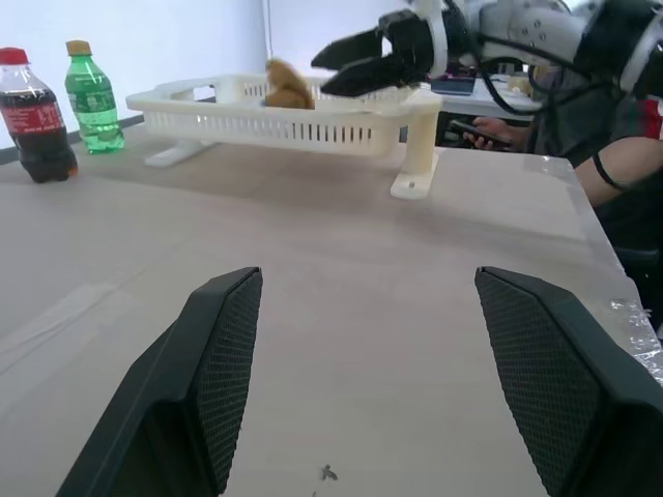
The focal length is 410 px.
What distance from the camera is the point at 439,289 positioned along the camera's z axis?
1.004 feet

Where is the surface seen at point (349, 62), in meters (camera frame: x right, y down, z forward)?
(0.017, -0.189, 0.404)

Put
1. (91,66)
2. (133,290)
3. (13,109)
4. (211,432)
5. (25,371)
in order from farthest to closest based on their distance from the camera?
(91,66) → (13,109) → (133,290) → (25,371) → (211,432)

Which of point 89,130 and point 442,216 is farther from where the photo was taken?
point 89,130

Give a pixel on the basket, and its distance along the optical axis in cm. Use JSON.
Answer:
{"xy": [310, 123], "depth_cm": 42.6}

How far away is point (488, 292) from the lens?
0.093 metres

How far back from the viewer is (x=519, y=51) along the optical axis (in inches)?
13.44

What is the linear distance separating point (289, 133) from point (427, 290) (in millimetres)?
241

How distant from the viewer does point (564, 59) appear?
32.4 centimetres

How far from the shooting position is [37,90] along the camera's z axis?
18.46 inches

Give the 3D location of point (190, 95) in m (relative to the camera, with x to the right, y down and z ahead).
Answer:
(-0.215, -0.235, 0.610)

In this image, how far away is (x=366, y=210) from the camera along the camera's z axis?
43.2 centimetres

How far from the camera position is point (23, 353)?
252mm

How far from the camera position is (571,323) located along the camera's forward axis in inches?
2.73

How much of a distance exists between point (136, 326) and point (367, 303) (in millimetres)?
159

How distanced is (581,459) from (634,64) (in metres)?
0.347

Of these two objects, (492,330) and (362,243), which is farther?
(362,243)
